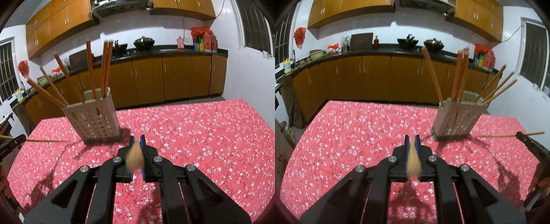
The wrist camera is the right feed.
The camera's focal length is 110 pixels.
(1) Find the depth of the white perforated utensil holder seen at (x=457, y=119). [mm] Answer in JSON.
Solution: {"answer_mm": 265}
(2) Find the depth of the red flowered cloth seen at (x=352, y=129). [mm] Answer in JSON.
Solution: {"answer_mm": 298}
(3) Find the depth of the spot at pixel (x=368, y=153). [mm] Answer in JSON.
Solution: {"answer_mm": 244}
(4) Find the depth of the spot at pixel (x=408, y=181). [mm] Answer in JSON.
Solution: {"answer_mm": 202}
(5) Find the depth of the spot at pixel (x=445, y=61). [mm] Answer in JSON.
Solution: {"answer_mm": 1255}
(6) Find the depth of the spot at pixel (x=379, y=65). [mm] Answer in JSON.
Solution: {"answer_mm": 1214}
